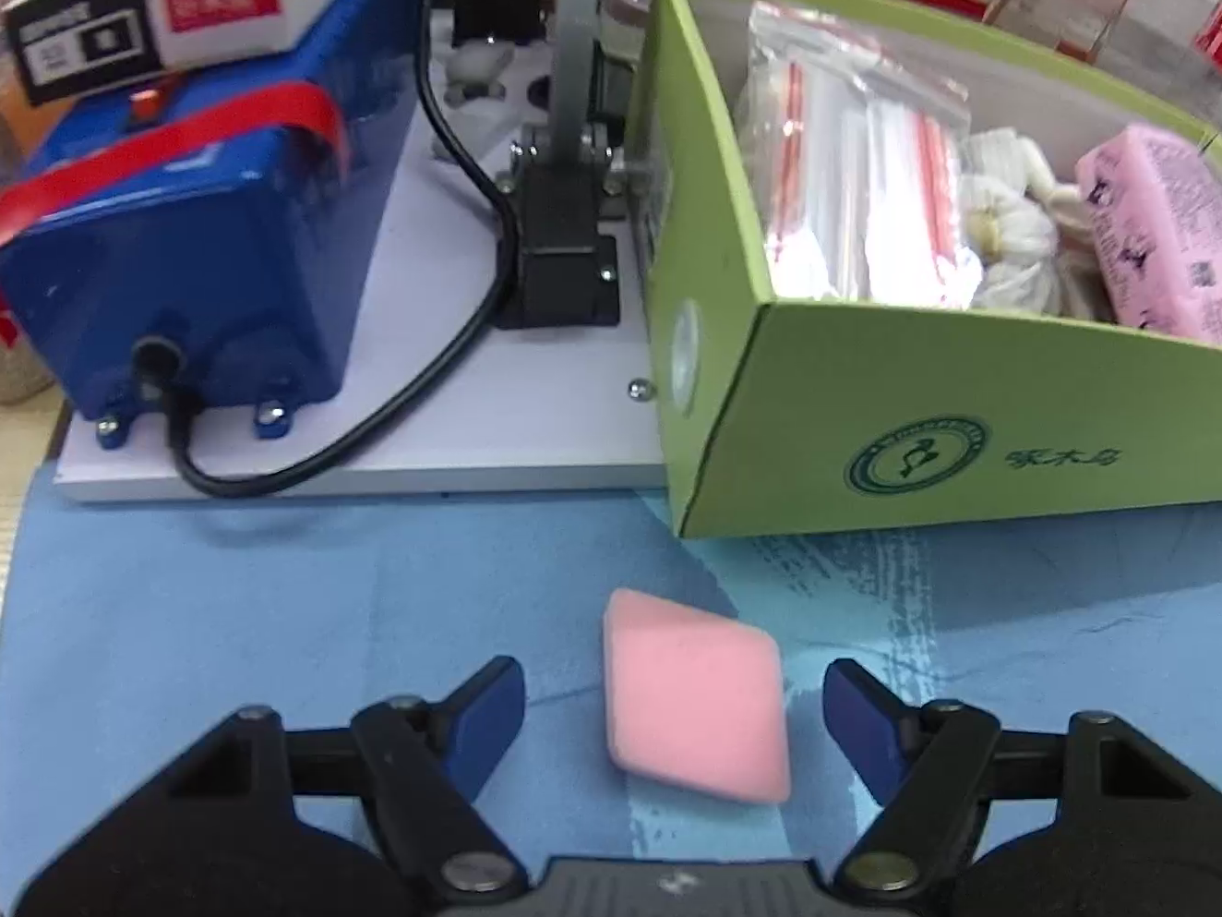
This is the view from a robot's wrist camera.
Question: Would shifting the pink sponge to the right, in the camera's view, reduce its clearance from the pink tissue pack?
Answer: yes

Question: Scanning the image from left to right, is the pink tissue pack passed before the pink sponge?
Answer: no

Question: In an upside-down mirrored copy of this picture, flipped only top to bottom, which half holds the part of the green box located at x=985, y=442: left or right?
Answer: right

